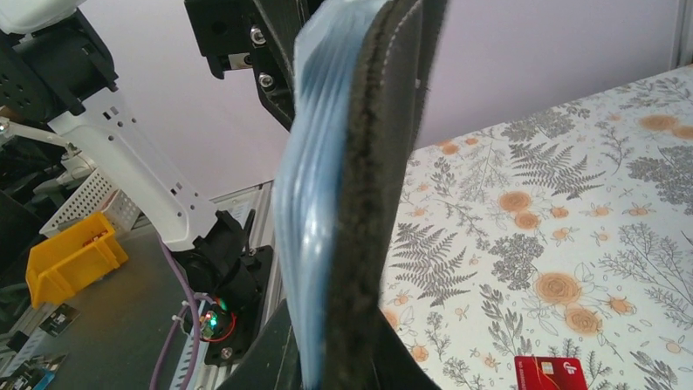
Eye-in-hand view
Input: Compute the x-y correction (gripper frame, no approach) needed to point the gripper at the red credit card. Use cm.
Output: 19.6 right / 23.1 down
Input: Give the along-axis distance from the fingertip plane to the red credit card. Use cm. Just the number.
Output: 16.7
